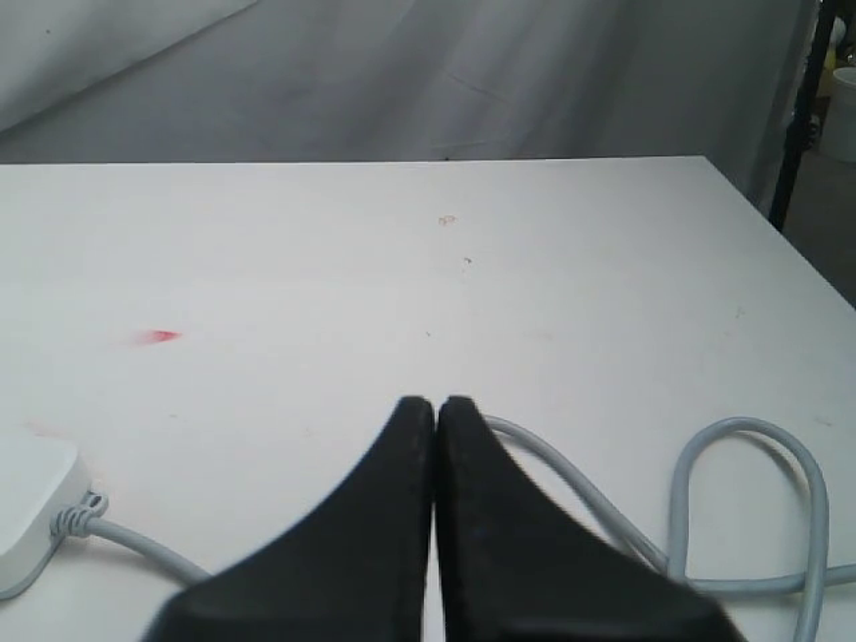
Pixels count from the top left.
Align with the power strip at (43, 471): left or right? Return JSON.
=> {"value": "left"}
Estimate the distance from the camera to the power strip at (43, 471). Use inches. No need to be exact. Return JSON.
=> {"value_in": 12}
